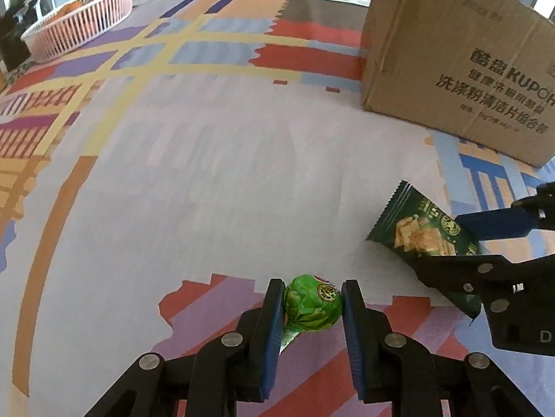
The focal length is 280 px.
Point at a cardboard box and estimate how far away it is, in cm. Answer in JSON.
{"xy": [461, 59], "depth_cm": 16.4}
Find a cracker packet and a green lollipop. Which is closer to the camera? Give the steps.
Cracker packet: pixel (410, 227), depth ≈ 15.0 cm
Green lollipop: pixel (312, 301), depth ≈ 10.3 cm
Comparison: 10.3 < 15.0
Closer: green lollipop
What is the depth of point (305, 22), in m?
0.333
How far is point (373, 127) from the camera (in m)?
0.222
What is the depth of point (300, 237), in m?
0.163
